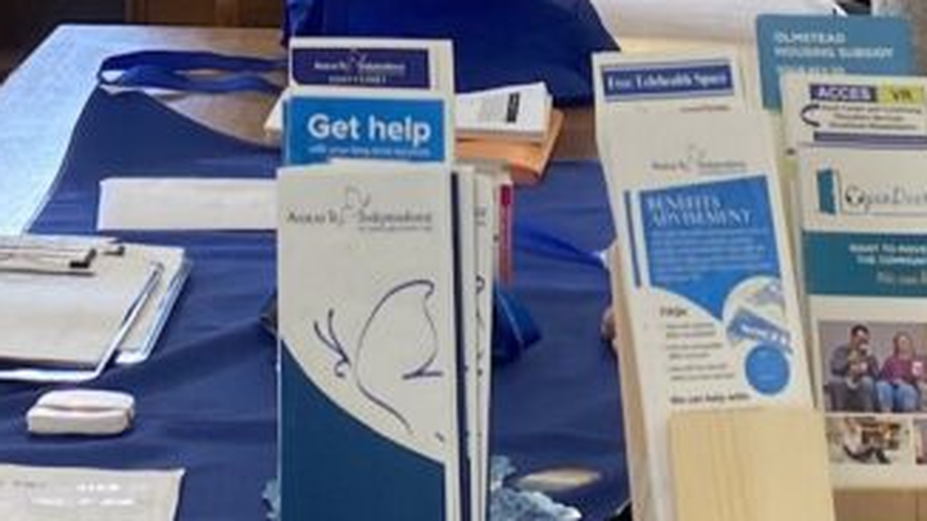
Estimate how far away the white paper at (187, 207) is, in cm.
203.9
